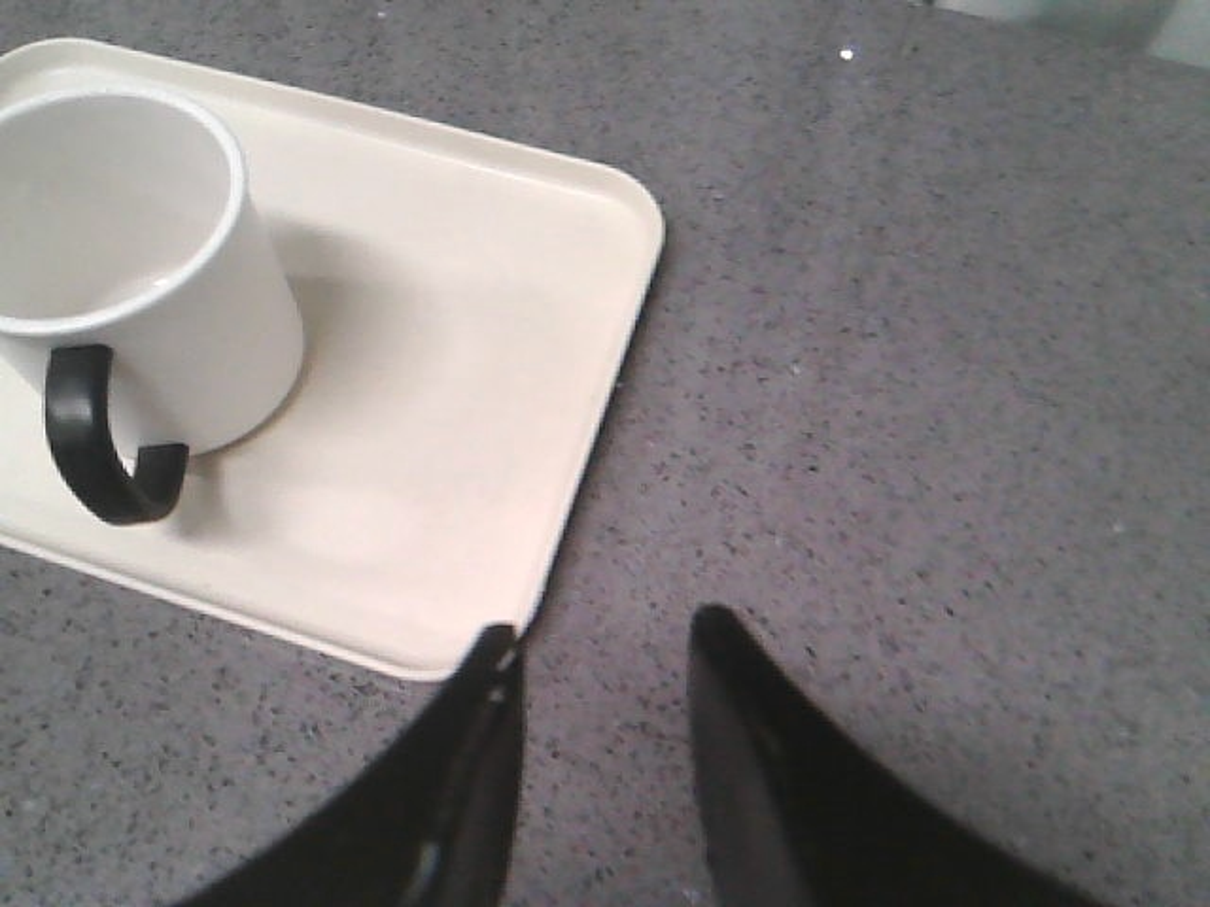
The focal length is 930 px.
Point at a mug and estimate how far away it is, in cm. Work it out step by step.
Pixel: (154, 322)
Endpoints: (63, 92), (192, 453)
Apparent size = sqrt((192 - 63)^2 + (453 - 92)^2) = 383 px
Physical size ≈ 11.7 cm
Depth = focal length * physical size / apparent size = 930 * 11.7 / 383 = 28.4 cm
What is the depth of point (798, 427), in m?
0.34
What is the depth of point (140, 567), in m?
0.30
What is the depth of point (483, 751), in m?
0.08
